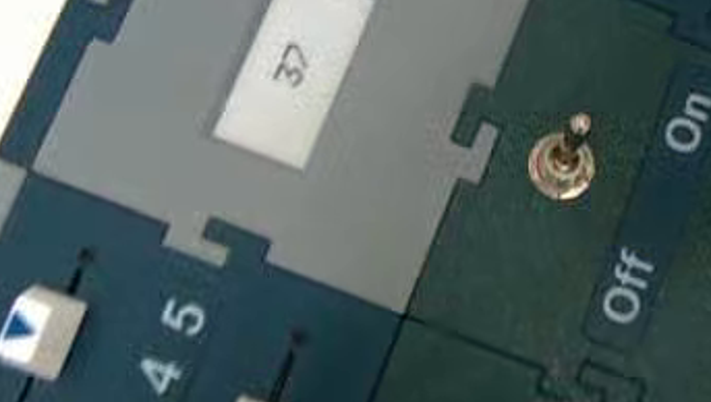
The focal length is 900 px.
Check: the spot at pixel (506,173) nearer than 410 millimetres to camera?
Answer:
Yes.
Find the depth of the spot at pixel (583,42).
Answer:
About 234 millimetres.
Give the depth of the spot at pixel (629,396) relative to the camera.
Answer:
About 215 millimetres.
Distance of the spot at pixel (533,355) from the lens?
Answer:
About 219 millimetres.
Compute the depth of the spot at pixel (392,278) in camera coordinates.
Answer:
About 227 millimetres.
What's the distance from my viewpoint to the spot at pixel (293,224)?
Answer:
About 232 millimetres.
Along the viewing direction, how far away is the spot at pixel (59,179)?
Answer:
About 240 millimetres.
